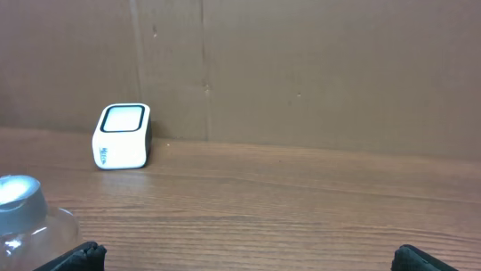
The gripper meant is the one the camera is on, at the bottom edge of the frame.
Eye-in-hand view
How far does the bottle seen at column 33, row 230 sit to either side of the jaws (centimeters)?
I need to move sideways to line up with the bottle seen at column 33, row 230, and the move is 13.9 cm left.
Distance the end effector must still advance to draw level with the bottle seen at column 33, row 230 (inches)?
In the pointing direction, the distance still to close between the jaws and the bottle seen at column 33, row 230 is 2.7 in.
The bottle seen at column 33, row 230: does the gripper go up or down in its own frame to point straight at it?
For pointing at the bottle seen at column 33, row 230, the required vertical shift in the gripper frame is down.
